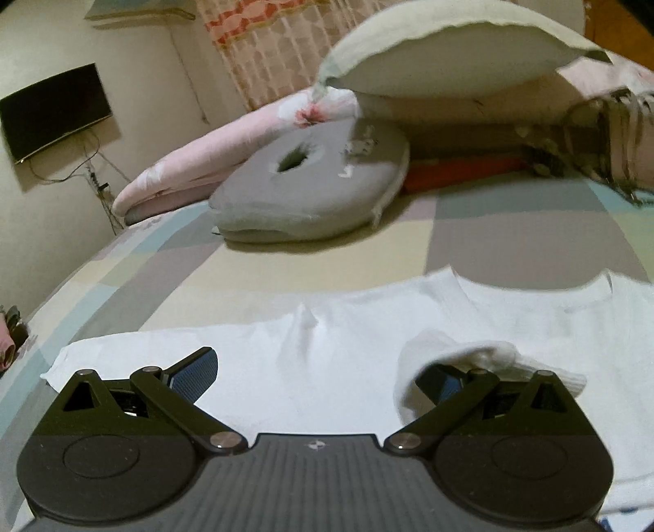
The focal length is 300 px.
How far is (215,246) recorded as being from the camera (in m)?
0.504

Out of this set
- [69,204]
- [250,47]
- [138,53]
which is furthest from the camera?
[250,47]

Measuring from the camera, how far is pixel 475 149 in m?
0.449

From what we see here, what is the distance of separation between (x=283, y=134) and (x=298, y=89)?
1.794 m

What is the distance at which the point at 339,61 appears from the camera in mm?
319

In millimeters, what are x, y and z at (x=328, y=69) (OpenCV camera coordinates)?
(15, -275, 329)

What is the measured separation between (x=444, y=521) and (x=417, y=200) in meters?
0.416

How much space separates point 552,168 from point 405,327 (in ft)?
1.166

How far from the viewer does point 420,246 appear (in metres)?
0.311

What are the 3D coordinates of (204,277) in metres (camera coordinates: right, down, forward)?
(-0.162, -0.005, 0.423)

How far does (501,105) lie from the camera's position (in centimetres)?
37.6

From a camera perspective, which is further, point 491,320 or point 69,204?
point 69,204

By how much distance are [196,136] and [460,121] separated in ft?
7.308

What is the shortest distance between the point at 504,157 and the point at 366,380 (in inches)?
17.14

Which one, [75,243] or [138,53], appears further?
[138,53]

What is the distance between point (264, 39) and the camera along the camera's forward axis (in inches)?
69.52

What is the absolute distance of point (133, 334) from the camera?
14.30 inches

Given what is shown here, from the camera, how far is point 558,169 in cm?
31.8

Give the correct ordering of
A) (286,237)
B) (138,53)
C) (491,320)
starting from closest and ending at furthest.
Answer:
1. (491,320)
2. (286,237)
3. (138,53)

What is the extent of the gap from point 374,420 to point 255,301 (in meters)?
0.207

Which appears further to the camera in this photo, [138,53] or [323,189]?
[138,53]

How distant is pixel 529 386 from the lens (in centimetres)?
6.8

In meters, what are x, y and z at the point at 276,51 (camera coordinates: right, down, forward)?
(-0.305, -1.732, 1.807)
